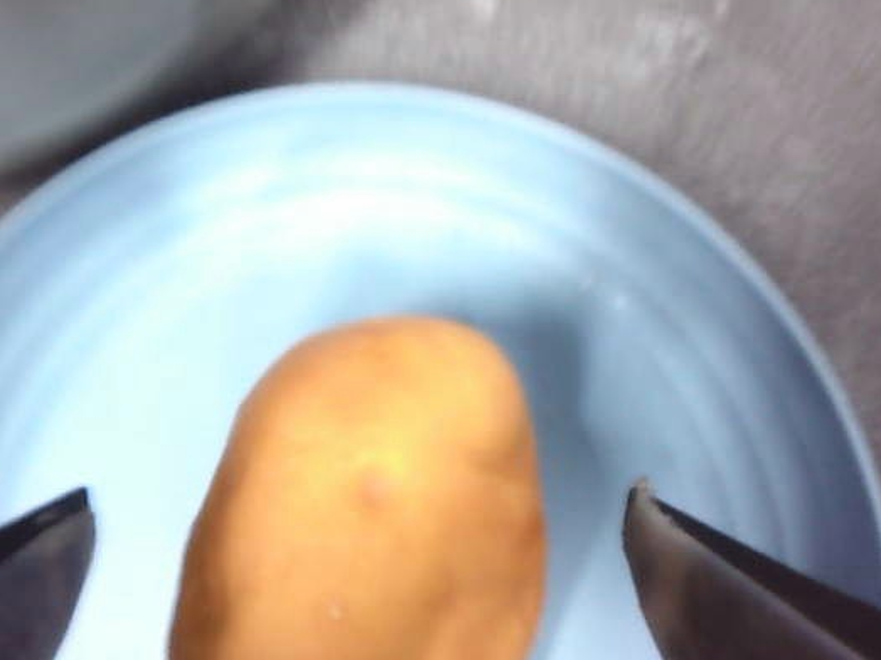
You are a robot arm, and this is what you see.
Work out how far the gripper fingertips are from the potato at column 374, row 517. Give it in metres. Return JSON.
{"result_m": 0.024}

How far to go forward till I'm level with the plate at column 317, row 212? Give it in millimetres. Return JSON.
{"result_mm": 56}

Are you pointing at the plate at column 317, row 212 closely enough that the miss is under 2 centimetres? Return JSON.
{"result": false}

